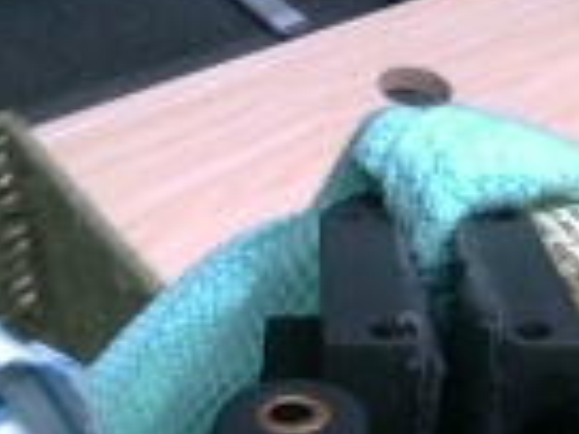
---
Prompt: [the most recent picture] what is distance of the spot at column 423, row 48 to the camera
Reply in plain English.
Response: The spot at column 423, row 48 is at a depth of 0.640 meters.

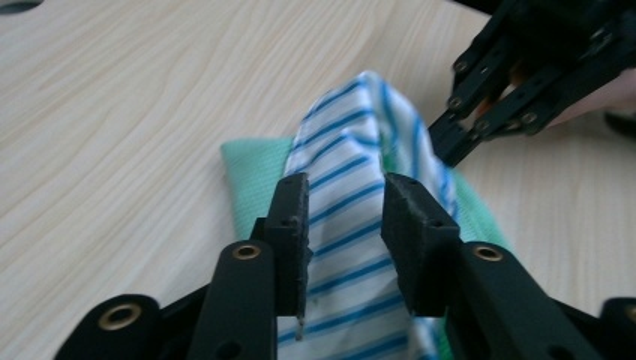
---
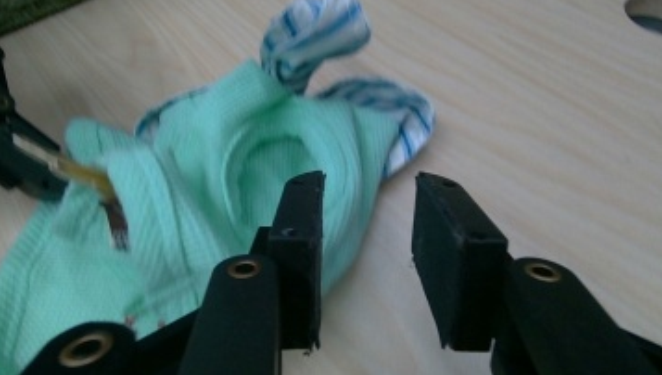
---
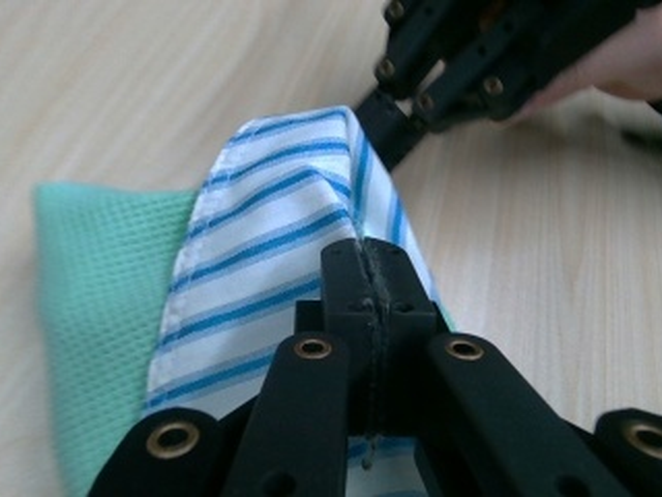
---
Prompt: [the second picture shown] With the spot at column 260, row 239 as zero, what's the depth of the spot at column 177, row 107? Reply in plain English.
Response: The offset in depth of the spot at column 177, row 107 relative to the spot at column 260, row 239 is 0.134 meters.

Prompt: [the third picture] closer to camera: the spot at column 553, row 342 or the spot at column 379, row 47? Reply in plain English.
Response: Looking at the spot at column 553, row 342 and the spot at column 379, row 47, what sits nearer the lens is the spot at column 553, row 342.

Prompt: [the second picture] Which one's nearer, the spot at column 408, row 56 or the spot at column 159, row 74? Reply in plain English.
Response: Of the spot at column 408, row 56 and the spot at column 159, row 74, the lower depth value goes to the spot at column 159, row 74.

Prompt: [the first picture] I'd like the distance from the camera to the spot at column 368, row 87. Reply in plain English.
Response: The z-distance from the camera to the spot at column 368, row 87 is 0.597 meters.

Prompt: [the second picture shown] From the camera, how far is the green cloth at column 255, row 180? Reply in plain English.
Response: The green cloth at column 255, row 180 sits 0.179 meters from the camera.

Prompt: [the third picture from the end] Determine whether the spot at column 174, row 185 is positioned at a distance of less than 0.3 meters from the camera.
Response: yep

